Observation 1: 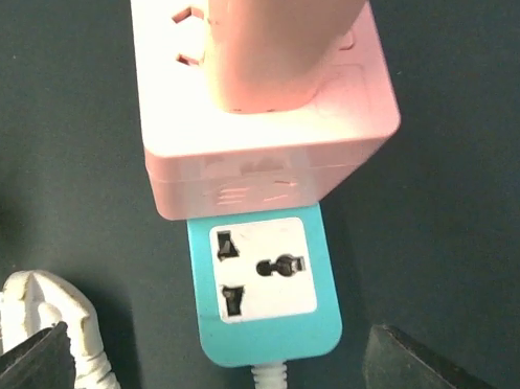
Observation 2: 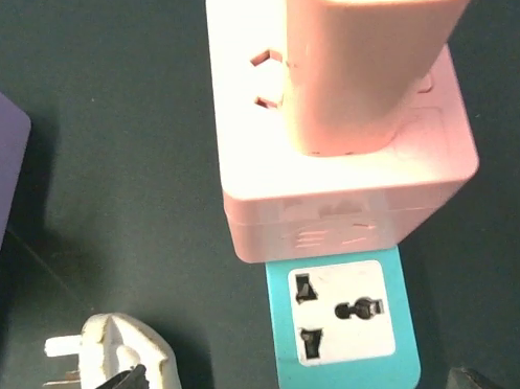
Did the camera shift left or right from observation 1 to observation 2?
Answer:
left
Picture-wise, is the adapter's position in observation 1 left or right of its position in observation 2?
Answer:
left
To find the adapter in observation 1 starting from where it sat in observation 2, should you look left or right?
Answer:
left
